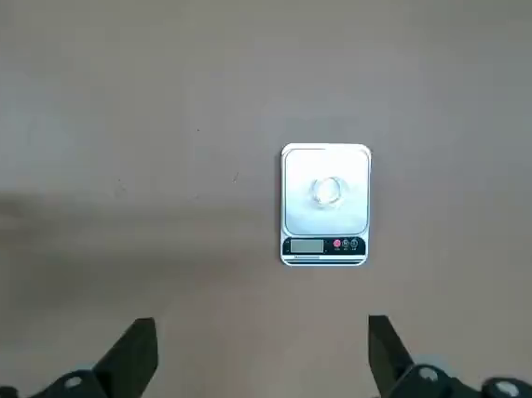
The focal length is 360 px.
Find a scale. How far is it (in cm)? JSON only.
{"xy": [323, 245], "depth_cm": 59.8}
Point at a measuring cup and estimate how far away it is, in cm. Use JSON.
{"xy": [328, 191], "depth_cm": 57.9}
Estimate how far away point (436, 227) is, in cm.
62.5
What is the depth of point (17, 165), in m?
0.585
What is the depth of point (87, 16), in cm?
57.3
